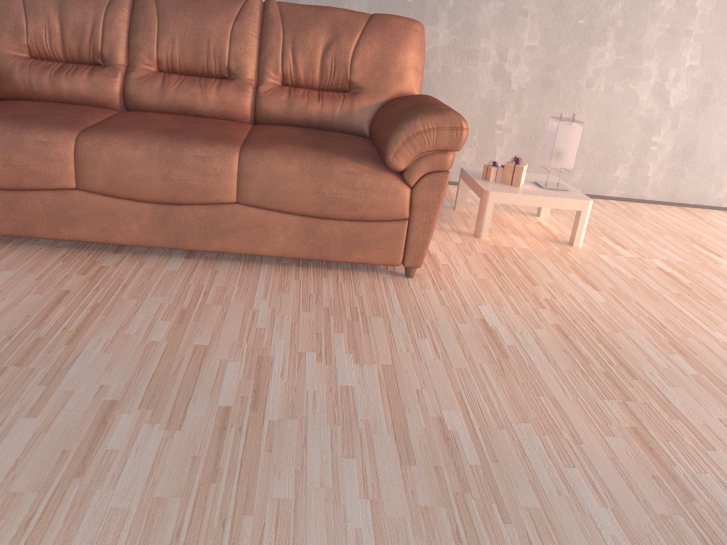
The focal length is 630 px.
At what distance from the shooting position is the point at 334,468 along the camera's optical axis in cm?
137

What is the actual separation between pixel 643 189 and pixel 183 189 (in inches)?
127

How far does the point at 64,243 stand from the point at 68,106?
589mm

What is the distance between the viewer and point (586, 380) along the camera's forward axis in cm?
187

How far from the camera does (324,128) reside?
2795 mm

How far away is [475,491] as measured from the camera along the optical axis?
1352mm

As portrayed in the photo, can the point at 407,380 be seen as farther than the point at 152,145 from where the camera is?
No

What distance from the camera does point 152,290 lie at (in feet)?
6.91

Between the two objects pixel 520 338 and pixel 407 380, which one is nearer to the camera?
pixel 407 380

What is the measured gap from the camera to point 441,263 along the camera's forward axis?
2674 mm

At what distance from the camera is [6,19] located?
264 cm

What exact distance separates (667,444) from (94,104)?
2495 mm

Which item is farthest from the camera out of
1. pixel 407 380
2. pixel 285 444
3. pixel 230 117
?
pixel 230 117

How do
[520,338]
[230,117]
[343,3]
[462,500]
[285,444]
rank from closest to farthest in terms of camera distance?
[462,500], [285,444], [520,338], [230,117], [343,3]

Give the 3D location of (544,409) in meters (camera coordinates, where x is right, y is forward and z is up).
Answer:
(0.49, 1.69, -0.37)

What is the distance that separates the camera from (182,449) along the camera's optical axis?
137 centimetres

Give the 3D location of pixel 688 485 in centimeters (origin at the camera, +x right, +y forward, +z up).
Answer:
(75, 146, -49)

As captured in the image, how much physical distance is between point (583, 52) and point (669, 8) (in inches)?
22.3

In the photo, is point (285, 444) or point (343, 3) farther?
point (343, 3)

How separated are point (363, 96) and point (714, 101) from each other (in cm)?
259

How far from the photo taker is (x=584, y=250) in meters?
3.08

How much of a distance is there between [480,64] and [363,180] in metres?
1.98

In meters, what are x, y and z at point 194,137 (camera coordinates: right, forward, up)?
(-0.61, 2.28, 0.49)
